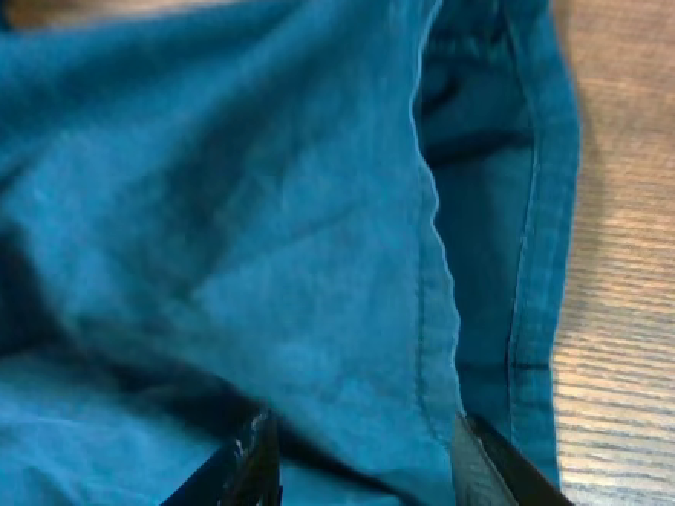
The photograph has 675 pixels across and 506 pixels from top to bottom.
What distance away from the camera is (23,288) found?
17.4 centimetres

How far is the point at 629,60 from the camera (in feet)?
0.449

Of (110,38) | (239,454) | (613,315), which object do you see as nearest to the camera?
(239,454)

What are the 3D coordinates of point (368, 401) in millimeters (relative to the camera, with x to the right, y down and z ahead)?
(9, 44, 147)

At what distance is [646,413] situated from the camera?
0.433 feet

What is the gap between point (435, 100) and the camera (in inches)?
5.74

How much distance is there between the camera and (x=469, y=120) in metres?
0.144

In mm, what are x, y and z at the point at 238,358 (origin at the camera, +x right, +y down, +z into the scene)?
(-31, 33, 159)

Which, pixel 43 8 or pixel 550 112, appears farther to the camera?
pixel 43 8

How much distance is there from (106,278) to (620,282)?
15.8cm

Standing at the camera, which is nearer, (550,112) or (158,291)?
(550,112)

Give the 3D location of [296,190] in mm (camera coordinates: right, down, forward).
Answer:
(-12, -19, 155)

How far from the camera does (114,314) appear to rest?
16.7 centimetres

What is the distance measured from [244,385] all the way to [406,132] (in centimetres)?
9.3

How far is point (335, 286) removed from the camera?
0.498 ft

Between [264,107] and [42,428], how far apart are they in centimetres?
12.6

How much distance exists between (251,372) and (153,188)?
0.065 metres

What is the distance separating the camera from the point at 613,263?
0.136 m

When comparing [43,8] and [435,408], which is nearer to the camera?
[435,408]

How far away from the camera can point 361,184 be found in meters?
0.150

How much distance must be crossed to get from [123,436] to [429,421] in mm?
97

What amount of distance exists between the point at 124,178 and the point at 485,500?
142mm

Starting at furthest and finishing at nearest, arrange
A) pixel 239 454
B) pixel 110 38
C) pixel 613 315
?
pixel 110 38, pixel 613 315, pixel 239 454
